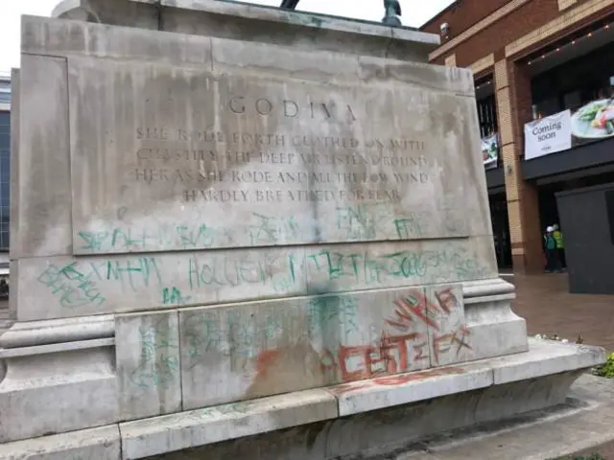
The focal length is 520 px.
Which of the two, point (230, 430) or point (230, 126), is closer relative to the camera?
point (230, 430)

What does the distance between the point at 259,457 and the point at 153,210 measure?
180cm

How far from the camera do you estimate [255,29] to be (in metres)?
4.28

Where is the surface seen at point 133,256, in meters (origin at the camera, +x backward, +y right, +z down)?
(-3.50, -1.16, 0.18)

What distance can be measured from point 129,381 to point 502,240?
25.1 meters

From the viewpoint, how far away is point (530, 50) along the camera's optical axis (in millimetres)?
19594

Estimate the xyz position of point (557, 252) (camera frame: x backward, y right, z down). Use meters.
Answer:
(-20.94, 10.08, 0.91)

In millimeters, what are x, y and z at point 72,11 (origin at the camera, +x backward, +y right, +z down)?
(-3734, -1681, -1571)

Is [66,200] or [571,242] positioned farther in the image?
[571,242]

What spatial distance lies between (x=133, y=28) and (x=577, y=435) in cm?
451

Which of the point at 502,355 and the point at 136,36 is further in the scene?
the point at 502,355

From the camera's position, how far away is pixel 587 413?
4.47 meters

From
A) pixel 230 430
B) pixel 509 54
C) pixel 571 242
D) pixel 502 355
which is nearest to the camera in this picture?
pixel 230 430

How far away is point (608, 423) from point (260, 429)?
2.90 metres

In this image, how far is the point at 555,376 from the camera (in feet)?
14.7

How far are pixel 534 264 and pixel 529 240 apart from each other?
37.7 inches

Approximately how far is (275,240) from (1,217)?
117 ft

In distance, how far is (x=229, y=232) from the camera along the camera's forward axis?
3.79 m

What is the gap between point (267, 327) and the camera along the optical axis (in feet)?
12.2

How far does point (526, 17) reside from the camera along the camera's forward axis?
19594 millimetres

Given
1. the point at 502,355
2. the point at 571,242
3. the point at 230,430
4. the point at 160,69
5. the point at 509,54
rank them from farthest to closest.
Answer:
1. the point at 509,54
2. the point at 571,242
3. the point at 502,355
4. the point at 160,69
5. the point at 230,430

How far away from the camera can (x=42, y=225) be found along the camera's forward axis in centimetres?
331

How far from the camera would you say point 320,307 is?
3.91m
